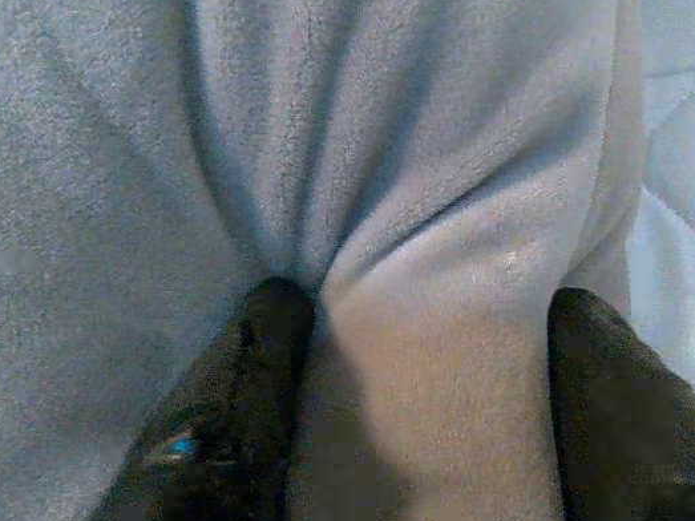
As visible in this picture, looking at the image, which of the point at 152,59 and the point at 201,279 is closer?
the point at 152,59

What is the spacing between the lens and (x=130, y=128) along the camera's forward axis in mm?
75

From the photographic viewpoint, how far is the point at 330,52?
0.07m

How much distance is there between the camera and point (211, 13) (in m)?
0.07

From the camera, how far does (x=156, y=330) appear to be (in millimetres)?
90

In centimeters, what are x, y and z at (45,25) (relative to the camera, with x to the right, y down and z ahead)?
(-3.6, -2.8, 6.7)

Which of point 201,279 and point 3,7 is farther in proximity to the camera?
point 201,279

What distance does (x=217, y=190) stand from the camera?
0.287ft

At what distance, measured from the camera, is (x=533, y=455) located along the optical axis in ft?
0.24

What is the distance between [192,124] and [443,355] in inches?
1.95

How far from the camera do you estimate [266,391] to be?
2.88 inches

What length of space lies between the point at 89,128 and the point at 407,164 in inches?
1.73

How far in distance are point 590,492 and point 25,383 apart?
0.08m

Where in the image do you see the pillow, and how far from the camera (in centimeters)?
(428,351), 7.8 centimeters

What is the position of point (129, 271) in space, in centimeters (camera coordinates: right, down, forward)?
(-3.3, 0.2, 8.4)

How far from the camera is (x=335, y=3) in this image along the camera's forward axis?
2.70 inches

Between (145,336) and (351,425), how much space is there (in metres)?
0.04

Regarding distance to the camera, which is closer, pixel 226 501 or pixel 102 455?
pixel 226 501
